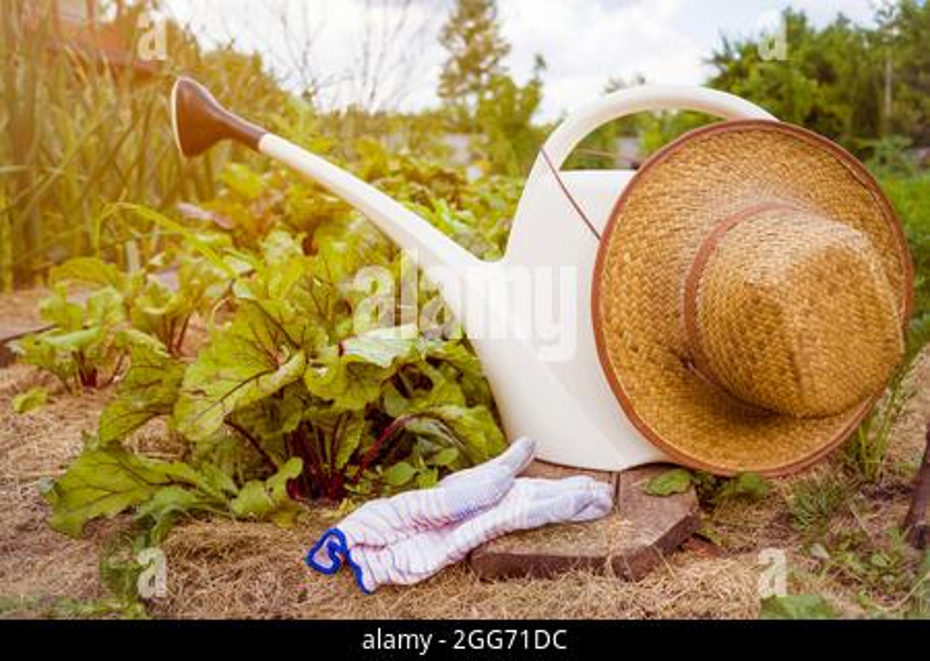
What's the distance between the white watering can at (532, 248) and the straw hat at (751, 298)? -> approximately 24.2 cm
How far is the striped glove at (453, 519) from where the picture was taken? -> approximately 117.9 cm
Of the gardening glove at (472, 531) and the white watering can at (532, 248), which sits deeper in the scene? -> the white watering can
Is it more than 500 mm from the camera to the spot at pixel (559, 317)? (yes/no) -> yes
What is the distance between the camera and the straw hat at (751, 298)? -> approximately 117.3 cm
